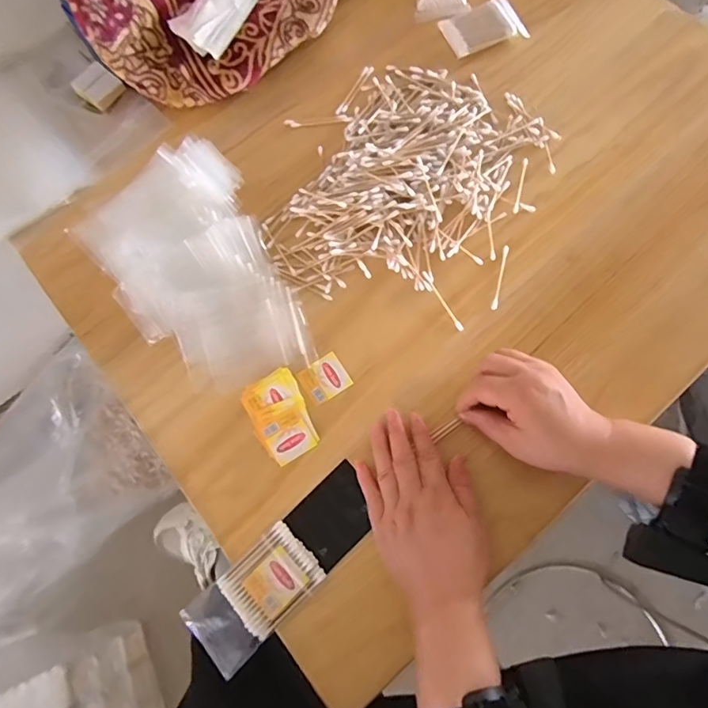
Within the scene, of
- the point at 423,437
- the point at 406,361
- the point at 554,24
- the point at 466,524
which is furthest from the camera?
the point at 554,24

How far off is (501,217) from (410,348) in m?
0.17

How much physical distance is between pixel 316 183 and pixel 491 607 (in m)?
0.75

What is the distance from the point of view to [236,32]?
53.7 centimetres

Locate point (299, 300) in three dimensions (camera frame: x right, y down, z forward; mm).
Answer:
(-53, -55, 486)

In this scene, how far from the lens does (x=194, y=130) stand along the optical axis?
1.828ft

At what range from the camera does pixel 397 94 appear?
0.55 metres

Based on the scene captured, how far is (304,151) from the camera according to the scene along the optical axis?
54.4cm

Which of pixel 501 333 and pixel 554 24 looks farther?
pixel 554 24

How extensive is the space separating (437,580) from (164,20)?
616 mm

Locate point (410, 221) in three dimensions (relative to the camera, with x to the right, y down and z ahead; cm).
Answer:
(6.1, -13.9, 49.7)

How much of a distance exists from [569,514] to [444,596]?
596 millimetres

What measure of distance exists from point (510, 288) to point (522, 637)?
65.4cm

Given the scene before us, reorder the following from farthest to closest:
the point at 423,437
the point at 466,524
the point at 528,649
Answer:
the point at 528,649, the point at 423,437, the point at 466,524

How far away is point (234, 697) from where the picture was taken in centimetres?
43.5

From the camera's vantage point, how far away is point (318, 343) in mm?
483

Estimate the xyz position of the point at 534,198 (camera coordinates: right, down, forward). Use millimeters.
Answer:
(194, -166, 500)

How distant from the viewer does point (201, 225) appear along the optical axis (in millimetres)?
503

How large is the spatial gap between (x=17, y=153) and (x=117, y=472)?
547mm

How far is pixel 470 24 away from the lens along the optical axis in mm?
546

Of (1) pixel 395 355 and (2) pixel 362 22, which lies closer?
(1) pixel 395 355

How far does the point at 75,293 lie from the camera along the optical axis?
0.53 m

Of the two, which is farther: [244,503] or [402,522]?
[244,503]
